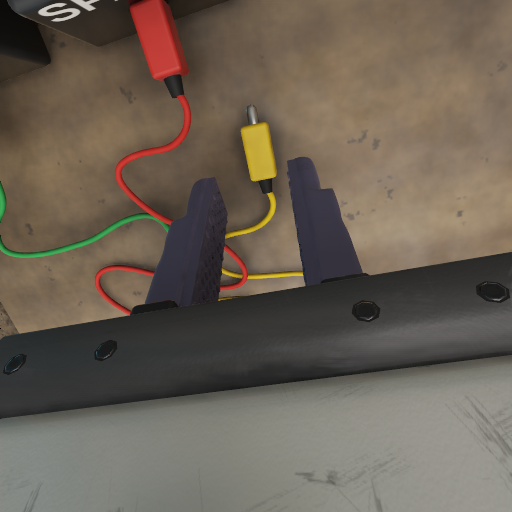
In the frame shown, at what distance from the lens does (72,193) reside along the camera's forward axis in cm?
20.4

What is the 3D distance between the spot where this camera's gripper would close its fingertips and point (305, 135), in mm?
54

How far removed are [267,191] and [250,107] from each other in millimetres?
43

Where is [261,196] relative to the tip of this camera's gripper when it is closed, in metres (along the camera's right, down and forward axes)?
(0.003, -0.004, 0.045)

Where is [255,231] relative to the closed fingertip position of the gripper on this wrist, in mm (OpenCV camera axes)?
(0, 15, 53)

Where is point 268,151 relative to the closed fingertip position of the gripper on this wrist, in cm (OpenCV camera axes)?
(0.7, -2.3, 2.3)

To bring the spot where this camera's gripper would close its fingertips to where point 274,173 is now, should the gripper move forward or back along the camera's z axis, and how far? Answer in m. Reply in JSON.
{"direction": "forward", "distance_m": 0.027}

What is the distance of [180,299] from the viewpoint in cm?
9.2

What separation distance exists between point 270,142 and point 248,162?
1.5 centimetres

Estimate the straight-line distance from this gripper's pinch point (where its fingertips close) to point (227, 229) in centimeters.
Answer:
5.9

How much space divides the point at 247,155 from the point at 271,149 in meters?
0.013

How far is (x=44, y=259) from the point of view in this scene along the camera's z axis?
222 millimetres

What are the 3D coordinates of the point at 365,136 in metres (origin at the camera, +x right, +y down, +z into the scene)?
(0.058, -0.063, 0.179)

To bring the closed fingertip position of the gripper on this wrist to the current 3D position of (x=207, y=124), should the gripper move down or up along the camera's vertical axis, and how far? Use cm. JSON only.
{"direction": "up", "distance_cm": 4.1}

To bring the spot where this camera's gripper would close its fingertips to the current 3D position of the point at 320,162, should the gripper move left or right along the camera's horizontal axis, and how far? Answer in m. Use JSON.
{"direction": "right", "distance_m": 0.036}

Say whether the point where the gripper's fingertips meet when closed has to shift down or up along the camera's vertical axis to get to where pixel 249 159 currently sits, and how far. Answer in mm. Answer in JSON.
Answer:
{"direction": "up", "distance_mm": 20}

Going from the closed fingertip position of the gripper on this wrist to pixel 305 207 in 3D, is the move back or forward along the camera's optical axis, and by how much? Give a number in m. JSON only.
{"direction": "back", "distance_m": 0.040}

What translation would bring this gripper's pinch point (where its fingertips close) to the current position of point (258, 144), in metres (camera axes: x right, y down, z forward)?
(0.001, -0.027, 0.022)

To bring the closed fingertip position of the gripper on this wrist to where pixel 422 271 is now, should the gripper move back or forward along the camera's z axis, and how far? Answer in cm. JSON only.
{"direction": "back", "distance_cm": 8.7}

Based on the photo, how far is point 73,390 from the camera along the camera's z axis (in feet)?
0.202
